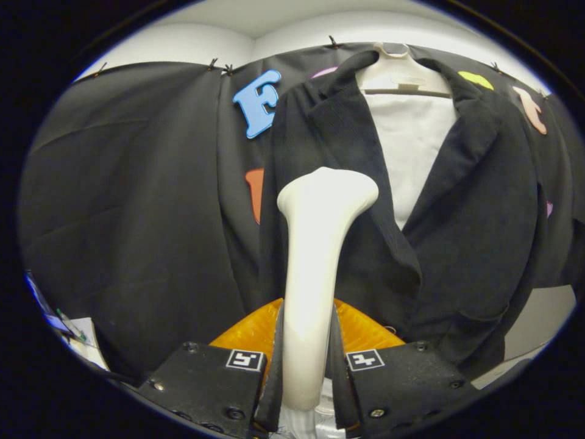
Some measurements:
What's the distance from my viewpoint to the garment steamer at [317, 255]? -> 12.4 cm
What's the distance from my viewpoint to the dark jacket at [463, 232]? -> 14.8 cm
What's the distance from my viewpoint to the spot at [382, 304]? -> 20.2 cm
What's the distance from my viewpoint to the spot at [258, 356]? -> 6.2 cm
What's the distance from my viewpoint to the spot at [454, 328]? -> 14.4 cm
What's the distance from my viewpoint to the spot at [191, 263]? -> 76.7 cm
